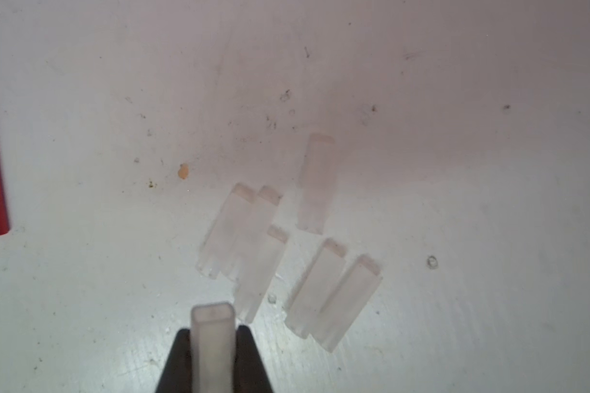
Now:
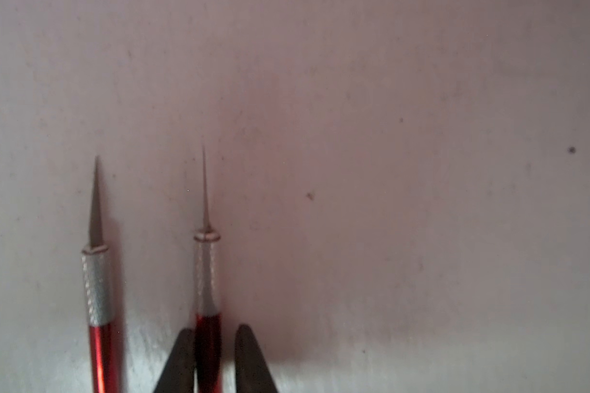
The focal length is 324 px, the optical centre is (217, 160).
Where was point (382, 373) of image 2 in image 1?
[114, 68]
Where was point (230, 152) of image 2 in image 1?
out of view
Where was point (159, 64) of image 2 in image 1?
out of view
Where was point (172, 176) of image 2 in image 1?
out of view
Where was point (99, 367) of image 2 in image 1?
out of view
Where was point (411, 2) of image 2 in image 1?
out of view
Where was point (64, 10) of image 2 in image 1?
out of view
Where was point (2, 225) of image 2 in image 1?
out of view
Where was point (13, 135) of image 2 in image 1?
out of view
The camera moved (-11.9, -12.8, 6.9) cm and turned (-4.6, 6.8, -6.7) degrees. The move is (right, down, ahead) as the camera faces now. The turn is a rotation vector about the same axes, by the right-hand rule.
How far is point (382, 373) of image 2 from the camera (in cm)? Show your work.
In image 1: (114, 68)
Lens distortion: small, but non-square pixels can throw off triangulation
Depth by eye: about 9.6 cm
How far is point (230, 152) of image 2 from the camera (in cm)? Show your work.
In image 1: out of view, so can't triangulate
Depth by eye: about 9.2 cm
